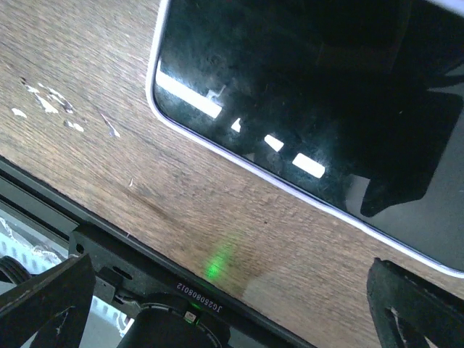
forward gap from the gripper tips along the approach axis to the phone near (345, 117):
2.2 cm
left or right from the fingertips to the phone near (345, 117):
right
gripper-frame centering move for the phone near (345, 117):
right by 3.6 cm, then up by 4.9 cm
